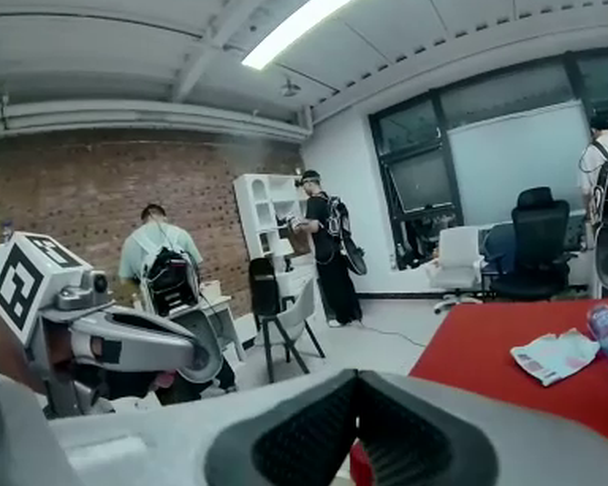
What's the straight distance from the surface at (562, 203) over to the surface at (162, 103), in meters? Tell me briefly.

Taking depth into account, the surface at (562, 203) and the surface at (162, 103) are 3.50m apart.

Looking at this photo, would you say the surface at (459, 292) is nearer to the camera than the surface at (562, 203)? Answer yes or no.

No.

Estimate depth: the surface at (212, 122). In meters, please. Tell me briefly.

Seen from the camera, the surface at (212, 122) lies at a depth of 2.43m.

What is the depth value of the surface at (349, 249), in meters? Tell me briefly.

The surface at (349, 249) appears at a camera distance of 2.49m.

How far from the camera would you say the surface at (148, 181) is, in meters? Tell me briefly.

Seen from the camera, the surface at (148, 181) lies at a depth of 2.24m.

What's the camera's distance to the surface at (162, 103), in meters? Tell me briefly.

Seen from the camera, the surface at (162, 103) lies at a depth of 1.99m.

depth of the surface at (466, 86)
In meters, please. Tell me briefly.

Along the camera's viewing axis, the surface at (466, 86) is 2.21m out.

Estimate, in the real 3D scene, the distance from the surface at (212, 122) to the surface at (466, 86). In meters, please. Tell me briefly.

The surface at (212, 122) and the surface at (466, 86) sit about 2.96m from each other.

